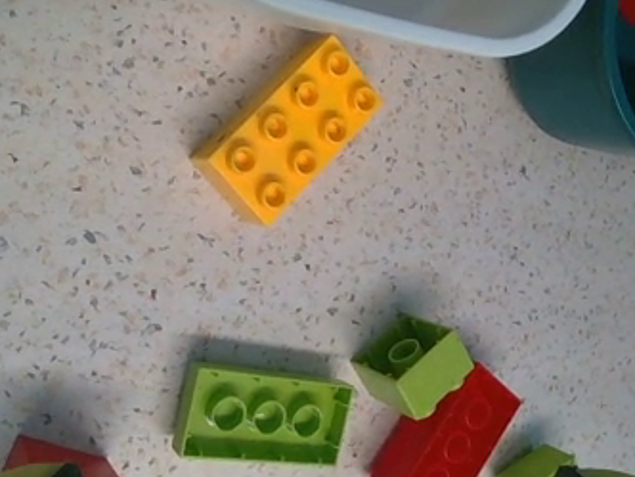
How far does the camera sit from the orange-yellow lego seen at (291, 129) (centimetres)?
~25.2 cm.
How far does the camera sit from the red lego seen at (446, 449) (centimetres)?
~29.6 cm.
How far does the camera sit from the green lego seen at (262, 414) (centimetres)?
~27.2 cm.
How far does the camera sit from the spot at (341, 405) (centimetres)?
~28.2 cm.
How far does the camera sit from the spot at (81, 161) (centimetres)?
~23.9 cm.
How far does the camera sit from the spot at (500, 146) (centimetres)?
~32.3 cm.
